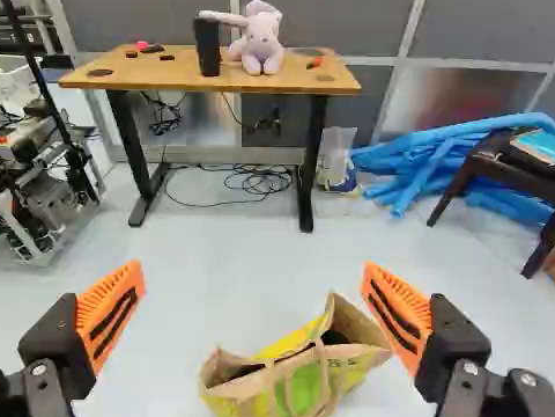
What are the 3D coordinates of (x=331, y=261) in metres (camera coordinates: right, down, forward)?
(0.242, 0.242, 1.289)

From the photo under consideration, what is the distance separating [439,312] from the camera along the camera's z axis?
107 mm

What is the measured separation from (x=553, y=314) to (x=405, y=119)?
43.91 inches

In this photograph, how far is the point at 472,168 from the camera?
4.174 ft

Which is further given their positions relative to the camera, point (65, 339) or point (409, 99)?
point (409, 99)

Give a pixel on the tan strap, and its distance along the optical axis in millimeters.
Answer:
(323, 367), 695 millimeters

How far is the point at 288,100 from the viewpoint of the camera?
158.0 centimetres

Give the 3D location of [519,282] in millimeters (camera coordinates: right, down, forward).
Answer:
(1045, 320, 1272)

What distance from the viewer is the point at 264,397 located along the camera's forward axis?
0.663 metres

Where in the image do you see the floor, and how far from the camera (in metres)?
[162,328], 0.985 metres

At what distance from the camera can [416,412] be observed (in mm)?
872

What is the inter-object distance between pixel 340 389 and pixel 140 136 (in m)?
1.647

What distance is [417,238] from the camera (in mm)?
1430

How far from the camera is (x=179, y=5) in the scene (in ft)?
4.002

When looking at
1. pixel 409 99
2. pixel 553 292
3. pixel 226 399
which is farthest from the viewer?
pixel 409 99

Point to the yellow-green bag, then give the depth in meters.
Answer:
(253, 415), 0.665 meters

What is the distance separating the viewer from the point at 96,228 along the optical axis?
1330 millimetres

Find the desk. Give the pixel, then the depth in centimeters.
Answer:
[139,72], 95.1 centimeters

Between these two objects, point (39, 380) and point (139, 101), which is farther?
point (139, 101)

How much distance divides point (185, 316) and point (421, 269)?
103.4 cm

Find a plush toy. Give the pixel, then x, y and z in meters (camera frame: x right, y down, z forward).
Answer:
[259, 38], at (-0.065, -0.601, 0.984)

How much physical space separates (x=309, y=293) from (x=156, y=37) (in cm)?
138.2

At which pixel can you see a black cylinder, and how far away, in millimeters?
(208, 49), 900 millimeters
